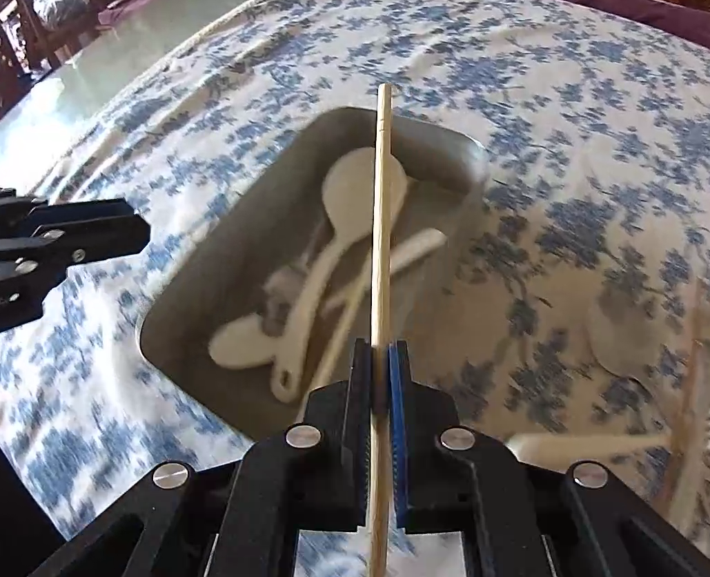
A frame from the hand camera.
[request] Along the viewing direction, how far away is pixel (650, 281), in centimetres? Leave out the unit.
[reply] 23.0
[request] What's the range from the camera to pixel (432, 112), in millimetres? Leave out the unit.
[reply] 344
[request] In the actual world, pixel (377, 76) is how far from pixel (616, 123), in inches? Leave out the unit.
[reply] 9.3
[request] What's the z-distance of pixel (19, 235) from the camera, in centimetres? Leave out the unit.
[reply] 14.2
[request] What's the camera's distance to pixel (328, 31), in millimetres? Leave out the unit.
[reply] 464
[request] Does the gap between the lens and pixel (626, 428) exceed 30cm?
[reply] nope
